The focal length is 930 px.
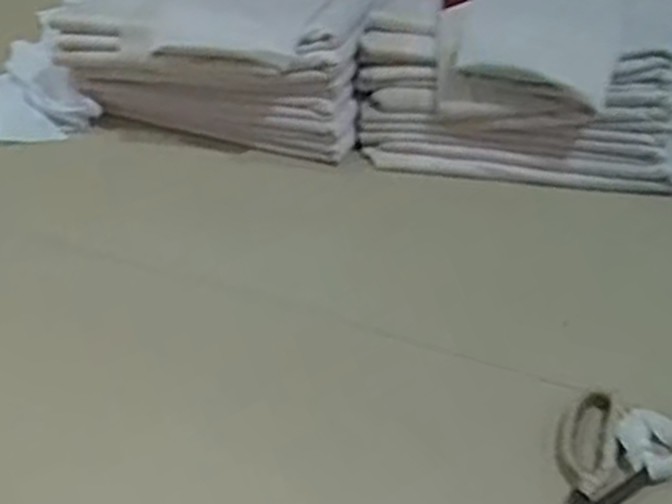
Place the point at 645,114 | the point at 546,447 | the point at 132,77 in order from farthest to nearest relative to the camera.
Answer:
1. the point at 132,77
2. the point at 645,114
3. the point at 546,447

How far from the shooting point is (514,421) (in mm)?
671

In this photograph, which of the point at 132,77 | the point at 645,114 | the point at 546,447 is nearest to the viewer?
the point at 546,447

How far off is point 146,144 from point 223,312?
206 mm

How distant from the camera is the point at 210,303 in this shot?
2.856ft

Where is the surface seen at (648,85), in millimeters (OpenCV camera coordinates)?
(271, -144, 805)

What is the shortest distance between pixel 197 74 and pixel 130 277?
208 millimetres

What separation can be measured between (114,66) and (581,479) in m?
0.572

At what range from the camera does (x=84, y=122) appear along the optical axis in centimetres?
95.1

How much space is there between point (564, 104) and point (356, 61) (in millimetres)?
200

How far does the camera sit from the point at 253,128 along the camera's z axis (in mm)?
894

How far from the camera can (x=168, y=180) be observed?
3.028 ft

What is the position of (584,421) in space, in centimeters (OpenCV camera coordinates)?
(17.7, 12.1, 65.8)

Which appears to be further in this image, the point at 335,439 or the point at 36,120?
the point at 36,120

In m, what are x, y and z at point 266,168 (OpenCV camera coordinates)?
(-0.068, -0.081, 0.910)

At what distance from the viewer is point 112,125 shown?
3.121 ft

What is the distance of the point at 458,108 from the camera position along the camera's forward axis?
0.855m

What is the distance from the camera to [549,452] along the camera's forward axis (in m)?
0.646

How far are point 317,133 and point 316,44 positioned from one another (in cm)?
8.6

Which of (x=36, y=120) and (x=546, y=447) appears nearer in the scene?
(x=546, y=447)

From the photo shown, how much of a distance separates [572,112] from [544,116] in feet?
0.091

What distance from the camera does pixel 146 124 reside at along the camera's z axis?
0.946 meters
